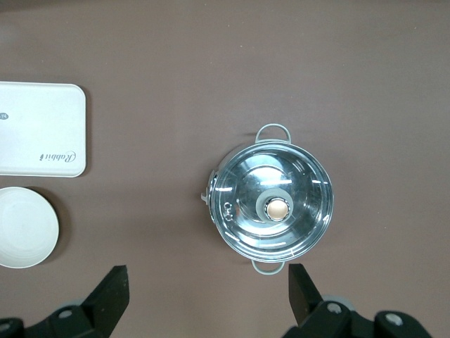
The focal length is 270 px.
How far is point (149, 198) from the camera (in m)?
0.667
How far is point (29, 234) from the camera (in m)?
0.667
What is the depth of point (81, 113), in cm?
64.4
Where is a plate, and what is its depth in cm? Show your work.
Position in the image: (29, 220)
Endpoints: (29, 189), (29, 266)
Size in pixels = 266 - 189 = 77 px
Actual size ~ 18.8 cm
Depth = focal length * actual size / size in pixels = 270 * 18.8 / 77 = 65.9 cm
